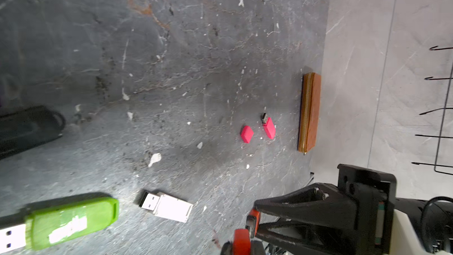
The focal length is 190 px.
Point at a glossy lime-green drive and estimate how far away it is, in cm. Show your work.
Position in the image: (54, 224)
Opposite edges: (67, 204), (75, 237)
Span in the image = √((75 - 67)² + (237 - 204)²) = 34 px
Physical span ≈ 2.0 cm
Distance from the camera = focal length × physical span / span in the image = 190 × 2.0 / 34 = 11.2 cm
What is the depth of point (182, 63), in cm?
16.9
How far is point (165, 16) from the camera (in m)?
0.150
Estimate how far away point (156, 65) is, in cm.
14.9
